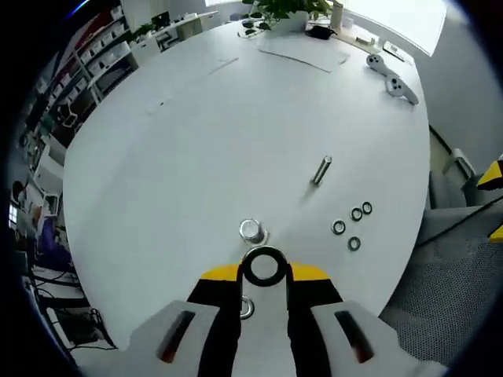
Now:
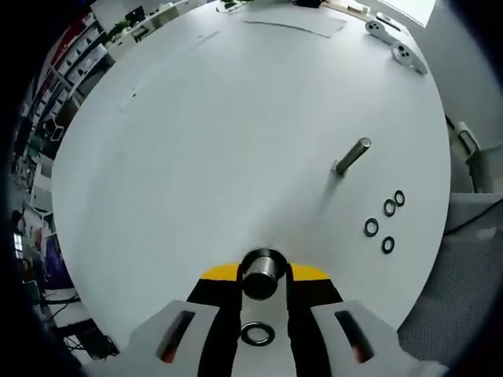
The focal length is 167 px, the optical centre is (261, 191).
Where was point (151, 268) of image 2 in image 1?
[160, 244]
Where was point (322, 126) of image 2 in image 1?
[306, 149]
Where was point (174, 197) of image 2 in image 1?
[189, 190]
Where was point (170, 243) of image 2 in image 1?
[181, 225]
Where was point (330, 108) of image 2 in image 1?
[315, 136]
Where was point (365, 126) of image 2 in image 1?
[343, 150]
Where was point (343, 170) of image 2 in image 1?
[318, 180]
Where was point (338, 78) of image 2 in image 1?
[327, 111]
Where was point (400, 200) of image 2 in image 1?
[367, 210]
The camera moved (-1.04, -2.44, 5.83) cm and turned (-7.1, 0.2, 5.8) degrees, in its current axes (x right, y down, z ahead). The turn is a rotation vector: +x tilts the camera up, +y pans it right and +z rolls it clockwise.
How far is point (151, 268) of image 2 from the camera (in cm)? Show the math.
Same point in image 1: (160, 244)
Lens distortion: too large to triangulate
Estimated depth ≈ 14.7 cm
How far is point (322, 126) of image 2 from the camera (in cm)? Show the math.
Same point in image 1: (306, 149)
Lens distortion: too large to triangulate
Estimated depth ≈ 16.8 cm
